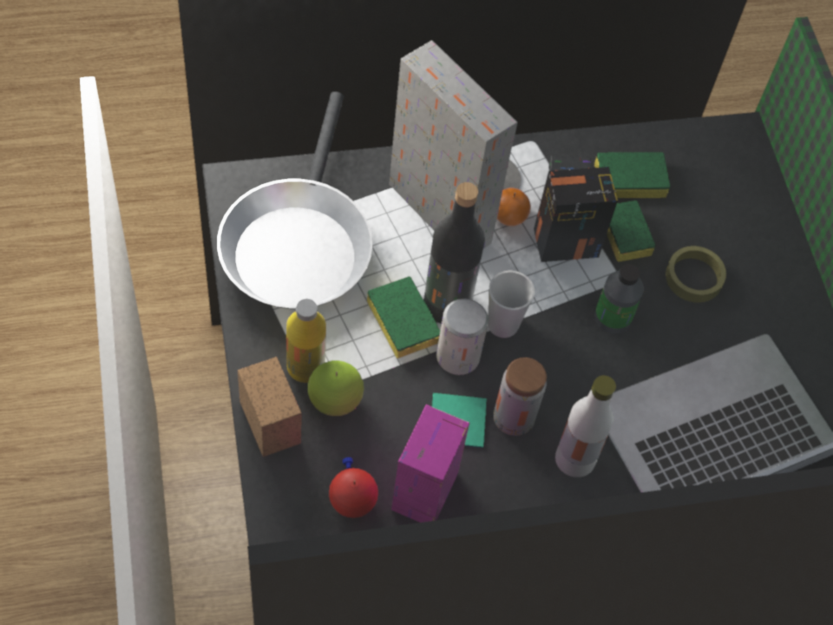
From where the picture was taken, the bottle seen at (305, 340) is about 6.6ft away.
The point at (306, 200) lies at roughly 7.4ft from the camera.
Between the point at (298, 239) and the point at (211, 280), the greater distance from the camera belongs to the point at (211, 280).
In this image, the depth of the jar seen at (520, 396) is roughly 6.5ft.
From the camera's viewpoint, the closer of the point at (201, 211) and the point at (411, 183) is the point at (411, 183).
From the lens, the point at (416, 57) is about 6.7ft away.
